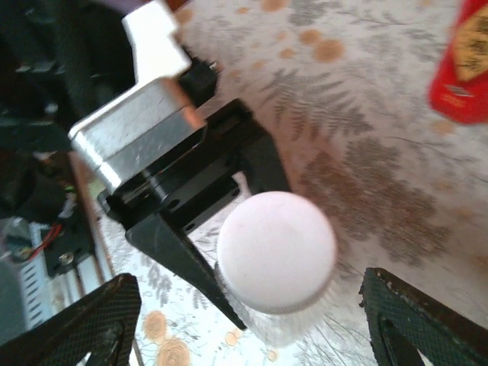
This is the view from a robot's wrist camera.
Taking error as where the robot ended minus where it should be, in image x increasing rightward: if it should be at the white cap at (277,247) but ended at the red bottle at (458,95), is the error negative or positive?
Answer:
positive
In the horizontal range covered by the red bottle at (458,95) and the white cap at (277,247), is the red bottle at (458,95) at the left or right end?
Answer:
right
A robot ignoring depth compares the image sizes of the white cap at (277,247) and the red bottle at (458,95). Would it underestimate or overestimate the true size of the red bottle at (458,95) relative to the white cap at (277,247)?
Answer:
underestimate
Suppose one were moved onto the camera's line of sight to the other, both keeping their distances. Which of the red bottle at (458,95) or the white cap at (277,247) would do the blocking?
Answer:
the white cap
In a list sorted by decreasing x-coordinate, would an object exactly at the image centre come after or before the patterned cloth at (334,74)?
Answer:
after
